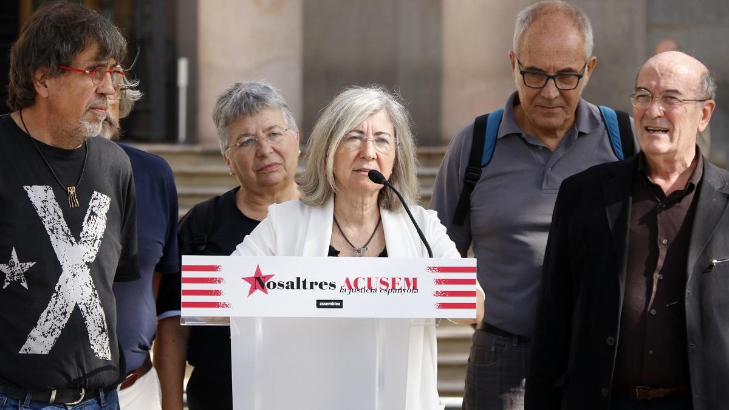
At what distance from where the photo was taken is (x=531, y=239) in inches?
290

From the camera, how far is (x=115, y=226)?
6262 mm

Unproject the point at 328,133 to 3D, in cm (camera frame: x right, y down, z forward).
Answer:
(-12, -23, 622)

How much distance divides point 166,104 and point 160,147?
2173 mm

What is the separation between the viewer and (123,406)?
6914mm

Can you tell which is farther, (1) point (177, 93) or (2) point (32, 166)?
(1) point (177, 93)

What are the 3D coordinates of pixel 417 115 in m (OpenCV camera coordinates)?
(0.45, -0.77, 16.39)

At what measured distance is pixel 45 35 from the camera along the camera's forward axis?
6000 mm

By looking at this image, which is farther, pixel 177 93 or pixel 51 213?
pixel 177 93

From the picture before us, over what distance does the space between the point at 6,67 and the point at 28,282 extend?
14.3m

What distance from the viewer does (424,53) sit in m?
16.4

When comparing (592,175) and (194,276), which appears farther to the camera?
(592,175)

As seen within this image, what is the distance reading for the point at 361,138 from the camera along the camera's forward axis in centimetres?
617

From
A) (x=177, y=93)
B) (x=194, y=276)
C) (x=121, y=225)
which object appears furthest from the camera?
(x=177, y=93)

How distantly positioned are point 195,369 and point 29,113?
5.59ft

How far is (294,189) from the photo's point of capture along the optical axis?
7.93 metres

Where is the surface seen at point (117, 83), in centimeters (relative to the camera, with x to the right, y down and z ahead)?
(-83, -41, 644)

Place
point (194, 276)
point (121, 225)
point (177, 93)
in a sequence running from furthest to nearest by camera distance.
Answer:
point (177, 93) > point (121, 225) > point (194, 276)

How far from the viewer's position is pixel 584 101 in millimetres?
7801

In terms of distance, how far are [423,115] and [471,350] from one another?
28.6ft

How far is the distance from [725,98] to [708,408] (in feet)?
35.9

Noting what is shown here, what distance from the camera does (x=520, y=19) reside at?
25.9 ft

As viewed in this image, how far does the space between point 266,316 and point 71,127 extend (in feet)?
3.13
